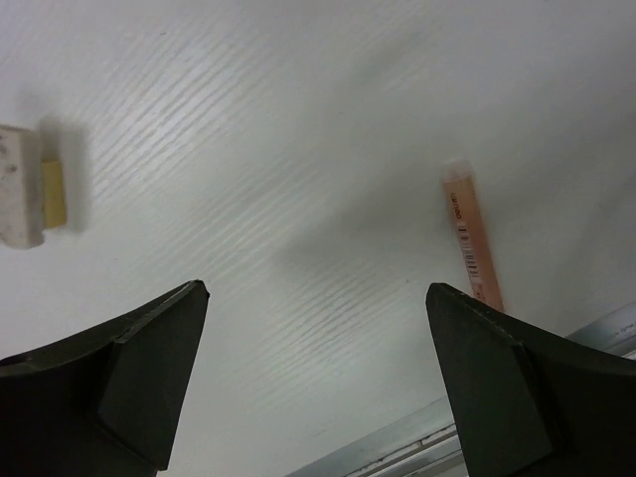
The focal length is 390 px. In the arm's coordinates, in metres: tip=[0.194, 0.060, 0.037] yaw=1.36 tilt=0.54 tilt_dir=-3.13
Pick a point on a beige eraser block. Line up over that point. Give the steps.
Beige eraser block: pixel (21, 144)
Spot straight below the gripper: (325, 257)
Error right in the picture ~ -0.127 m
Error up in the picture ~ 0.053 m
Picture right, in the arm's axes = (cos(yaw), sin(yaw)) = (cos(1.36), sin(1.36)) = (0.209, 0.978)
Picture up, in the arm's axes = (-sin(yaw), cos(yaw)) = (-0.978, 0.209)
Move = error right * picture right + error up * picture up = -0.127 * (0.209, 0.978) + 0.053 * (-0.978, 0.209) = (-0.078, -0.113) m
Target = tip + move = (0.194, 0.060) + (-0.078, -0.113) = (0.116, -0.053) m
Distance to move = sqrt((-0.078)**2 + (-0.113)**2) = 0.137 m
Lined up before moving (within 0.02 m)? 0.137 >= 0.02, so no
